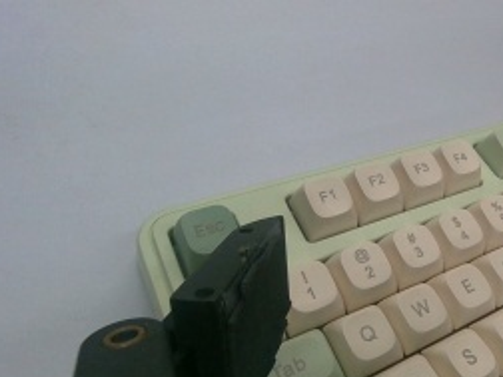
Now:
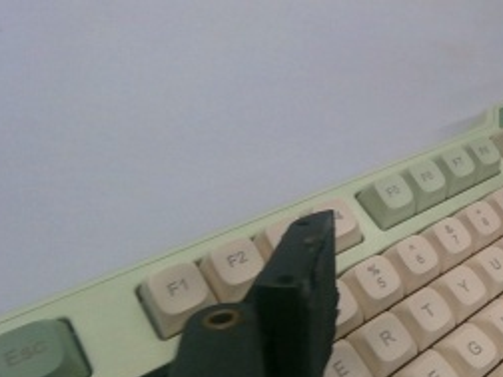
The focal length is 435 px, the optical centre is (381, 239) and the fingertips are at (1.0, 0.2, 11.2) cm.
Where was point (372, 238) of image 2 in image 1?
[489, 184]
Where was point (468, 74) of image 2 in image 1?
out of view
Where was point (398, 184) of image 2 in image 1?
out of view
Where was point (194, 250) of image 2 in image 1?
[342, 170]
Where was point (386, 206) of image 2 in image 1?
out of view
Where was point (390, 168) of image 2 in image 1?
out of view
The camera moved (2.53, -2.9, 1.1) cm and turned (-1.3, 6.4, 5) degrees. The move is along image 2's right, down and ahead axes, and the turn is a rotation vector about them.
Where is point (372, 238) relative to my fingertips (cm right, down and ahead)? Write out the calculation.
Same point in image 1: (489, 184)
Lens distortion: small
With the camera's turn undone = (489, 184) rotated by (1.3, -6.4, -5) degrees = (433, 168)
Disparity in y = 168 - 238 = -70 px
Pixels from centre = 168 - 239 = -71 px
Depth = (focal length × move down - pixels from centre × move ahead) / disparity = (435 × (-2.9) - (-71) × 1.1) / (-70) = (-1261.5 - (-78.1)) / (-70) = -1183.4 / (-70) = 16.9 cm
Right of the camera = (x - centre x) × depth / focal length = (372 - 381) × 16.9 / 435 = -0.3 cm
Down from the camera = (y - centre y) × depth / focal length = (238 - 239) × 16.9 / 435 = 0.0 cm
Offset = (right, down, depth) - fingertips = (-0.3, 0.0, 16.9) - (1.0, 0.2, 11.2) = (-1.3, -0.2, 5.7) cm
Between the fingers? no
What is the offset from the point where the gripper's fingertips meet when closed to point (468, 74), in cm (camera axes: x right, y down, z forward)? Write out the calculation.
Same point in image 1: out of view, so can't triangulate
Depth ≈ 31.9 cm
Right of the camera = (x - centre x) × depth / focal length = (468 - 381) × 31.9 / 435 = 6.4 cm
Down from the camera = (y - centre y) × depth / focal length = (74 - 239) × 31.9 / 435 = -12.1 cm
Offset = (right, down, depth) - fingertips = (6.4, -12.1, 31.9) - (1.0, 0.2, 11.2) = (5.4, -12.3, 20.7) cm
Between the fingers? no
